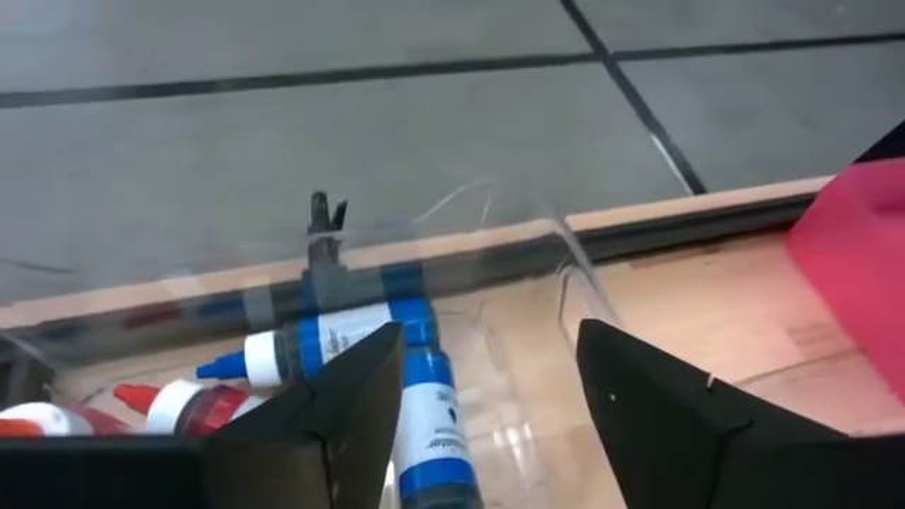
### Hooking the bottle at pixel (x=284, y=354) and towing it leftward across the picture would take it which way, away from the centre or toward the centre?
away from the centre

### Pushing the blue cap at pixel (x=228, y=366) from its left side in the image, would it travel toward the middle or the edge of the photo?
the middle

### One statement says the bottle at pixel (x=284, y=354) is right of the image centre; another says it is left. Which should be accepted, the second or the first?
the second

